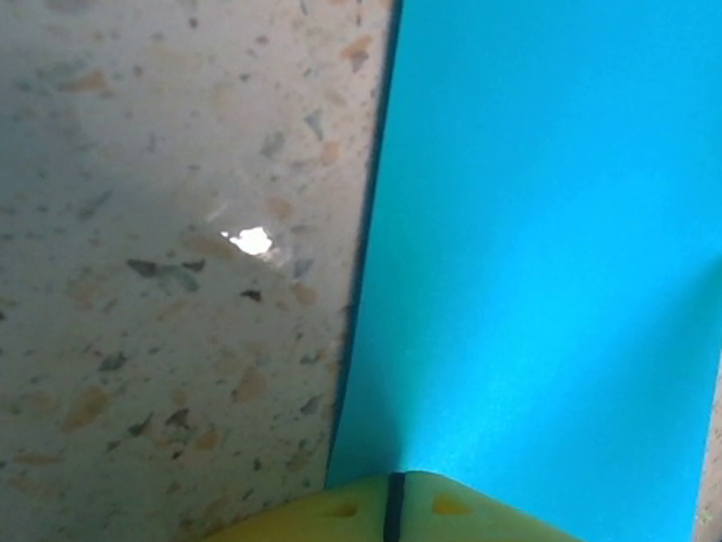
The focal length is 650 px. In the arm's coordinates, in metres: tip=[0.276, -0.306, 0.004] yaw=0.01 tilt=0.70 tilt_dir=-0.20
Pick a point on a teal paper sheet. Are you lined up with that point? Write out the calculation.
Teal paper sheet: at (603, 28)
Going straight down, the gripper lands at: (383, 498)
Error right in the picture: about 0.034 m
Error up in the picture: about 0.062 m
Picture right, in the arm's axes = (cos(yaw), sin(yaw)) = (cos(0.01), sin(0.01)) = (1.000, 0.010)
Picture up, in the arm's axes = (-sin(yaw), cos(yaw)) = (-0.010, 1.000)
Move = error right * picture right + error up * picture up = 0.034 * (1.000, 0.010) + 0.062 * (-0.010, 1.000) = (0.033, 0.062) m
Goal = tip + move = (0.276, -0.306) + (0.033, 0.062) = (0.309, -0.244) m
Length of the move = sqrt(0.033^2 + 0.062^2) = 0.070 m
Lined up (within 0.02 m)? 0.070 >= 0.02, so no
